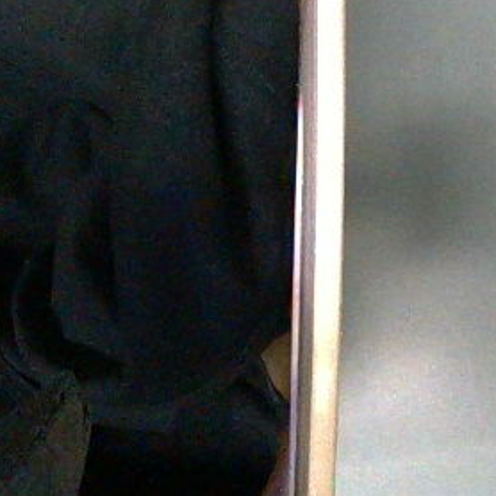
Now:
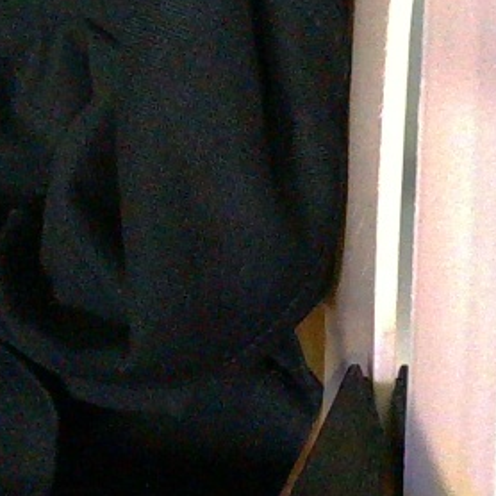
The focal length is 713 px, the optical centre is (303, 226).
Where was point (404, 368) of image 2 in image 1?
moved
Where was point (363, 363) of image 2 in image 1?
moved
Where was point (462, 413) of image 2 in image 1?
moved
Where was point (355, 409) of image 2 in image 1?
on the gripper
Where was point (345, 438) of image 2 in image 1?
on the gripper
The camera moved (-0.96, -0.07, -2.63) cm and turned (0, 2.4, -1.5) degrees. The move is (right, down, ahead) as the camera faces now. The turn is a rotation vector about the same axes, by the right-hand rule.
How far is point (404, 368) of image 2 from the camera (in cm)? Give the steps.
Same point in image 1: it moved, so can't triangulate
Depth ≈ 8.8 cm
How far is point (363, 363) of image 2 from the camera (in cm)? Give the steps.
Same point in image 1: it moved, so can't triangulate
Depth ≈ 10.2 cm
